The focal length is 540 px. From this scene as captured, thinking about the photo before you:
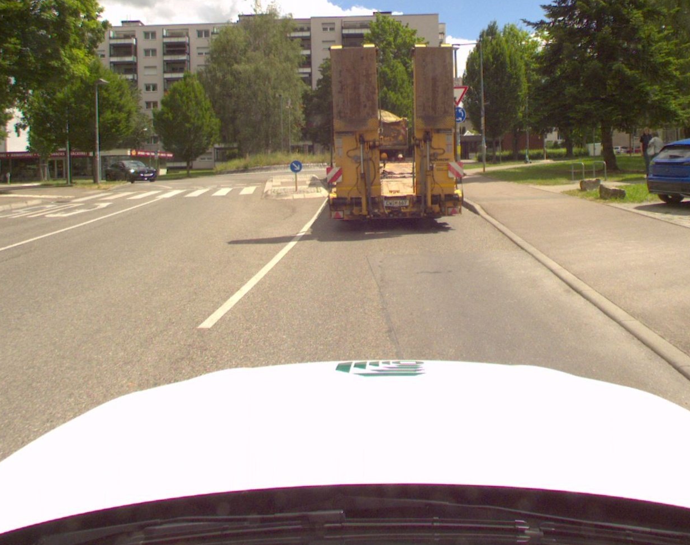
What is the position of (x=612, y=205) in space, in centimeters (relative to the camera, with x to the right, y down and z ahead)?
(594, -144, 1164)

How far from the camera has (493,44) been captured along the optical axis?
3502 centimetres

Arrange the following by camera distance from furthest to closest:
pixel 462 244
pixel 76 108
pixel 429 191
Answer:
pixel 76 108 > pixel 429 191 > pixel 462 244

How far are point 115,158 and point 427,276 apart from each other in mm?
65876

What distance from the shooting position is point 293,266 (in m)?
7.44

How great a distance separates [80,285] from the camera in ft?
22.2

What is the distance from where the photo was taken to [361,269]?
714cm

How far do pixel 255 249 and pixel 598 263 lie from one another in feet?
16.6

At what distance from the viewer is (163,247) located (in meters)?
9.15

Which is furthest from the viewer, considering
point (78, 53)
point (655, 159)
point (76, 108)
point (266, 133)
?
point (266, 133)

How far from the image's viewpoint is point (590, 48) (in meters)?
21.6

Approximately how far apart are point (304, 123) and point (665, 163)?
62.1 meters

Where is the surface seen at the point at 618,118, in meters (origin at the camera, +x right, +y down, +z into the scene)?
(10.93, -5.97, 20.29)

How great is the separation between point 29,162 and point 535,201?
75091mm

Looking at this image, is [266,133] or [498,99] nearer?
[498,99]

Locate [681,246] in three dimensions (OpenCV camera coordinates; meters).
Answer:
(4.58, -0.35, 7.20)

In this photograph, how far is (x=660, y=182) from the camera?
1091cm

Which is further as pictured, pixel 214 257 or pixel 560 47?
pixel 560 47

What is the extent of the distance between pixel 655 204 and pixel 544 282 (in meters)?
6.98

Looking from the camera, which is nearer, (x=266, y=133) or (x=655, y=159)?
(x=655, y=159)

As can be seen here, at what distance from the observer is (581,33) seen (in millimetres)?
21309

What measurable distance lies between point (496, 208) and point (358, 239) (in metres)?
4.41

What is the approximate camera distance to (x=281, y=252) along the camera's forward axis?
8.55 metres
